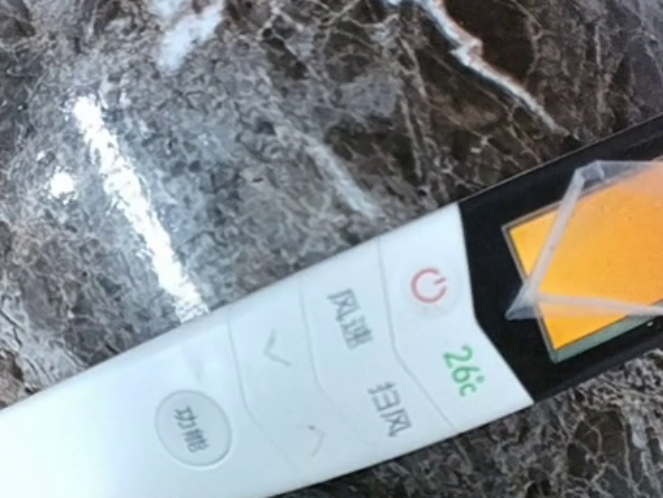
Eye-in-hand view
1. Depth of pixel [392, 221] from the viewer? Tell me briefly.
3.6 inches or so.
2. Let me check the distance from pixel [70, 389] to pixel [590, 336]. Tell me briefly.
About 3.0 inches.
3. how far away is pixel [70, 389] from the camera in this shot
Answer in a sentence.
The depth is 2.9 inches.
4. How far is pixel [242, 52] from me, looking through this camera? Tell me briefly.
Depth: 3.7 inches.
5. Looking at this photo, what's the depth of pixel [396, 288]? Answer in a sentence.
I'd say 2.6 inches.
